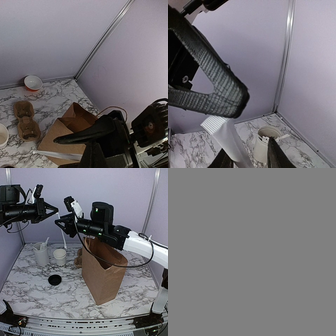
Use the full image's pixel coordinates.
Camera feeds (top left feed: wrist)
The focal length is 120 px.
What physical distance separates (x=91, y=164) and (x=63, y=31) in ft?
2.14

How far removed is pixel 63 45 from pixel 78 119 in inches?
18.68

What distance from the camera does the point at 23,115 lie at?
1.783 ft

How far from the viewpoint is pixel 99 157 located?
0.07 m

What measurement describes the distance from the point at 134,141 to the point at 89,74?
0.85 m

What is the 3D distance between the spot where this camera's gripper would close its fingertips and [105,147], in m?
0.08

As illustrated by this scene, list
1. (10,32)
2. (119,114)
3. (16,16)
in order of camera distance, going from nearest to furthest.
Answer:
(119,114), (16,16), (10,32)

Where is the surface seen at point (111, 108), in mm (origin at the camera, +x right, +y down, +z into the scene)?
(209, 194, 884)

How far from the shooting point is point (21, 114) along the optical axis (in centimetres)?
54.1

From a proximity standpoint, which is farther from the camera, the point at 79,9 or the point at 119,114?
the point at 79,9

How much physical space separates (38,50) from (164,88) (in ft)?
2.55

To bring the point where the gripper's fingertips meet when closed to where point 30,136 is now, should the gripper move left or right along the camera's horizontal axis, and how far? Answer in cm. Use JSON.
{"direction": "left", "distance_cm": 26.7}

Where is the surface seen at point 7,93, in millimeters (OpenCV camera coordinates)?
(-437, 52, 582)

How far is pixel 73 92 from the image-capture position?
2.915ft

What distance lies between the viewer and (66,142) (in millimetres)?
131

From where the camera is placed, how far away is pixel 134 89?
0.75 m

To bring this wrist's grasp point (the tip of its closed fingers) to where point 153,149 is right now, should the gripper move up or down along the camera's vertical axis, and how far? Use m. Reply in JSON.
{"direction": "down", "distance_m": 0.089}

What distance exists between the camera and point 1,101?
1.728 ft

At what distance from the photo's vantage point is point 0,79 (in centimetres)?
56.0

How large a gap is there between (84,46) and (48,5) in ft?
1.41

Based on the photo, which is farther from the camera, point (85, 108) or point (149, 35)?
point (85, 108)

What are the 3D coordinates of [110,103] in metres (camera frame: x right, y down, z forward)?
(0.203, 0.150, 0.889)

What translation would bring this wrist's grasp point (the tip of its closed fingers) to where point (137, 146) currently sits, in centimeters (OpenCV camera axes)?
(7.6, 4.3, 6.3)

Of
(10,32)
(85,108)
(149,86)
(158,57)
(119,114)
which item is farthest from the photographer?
(85,108)

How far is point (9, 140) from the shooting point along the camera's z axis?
42.3 centimetres

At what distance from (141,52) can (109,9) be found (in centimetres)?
35.5

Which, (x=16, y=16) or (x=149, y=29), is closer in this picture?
(x=16, y=16)
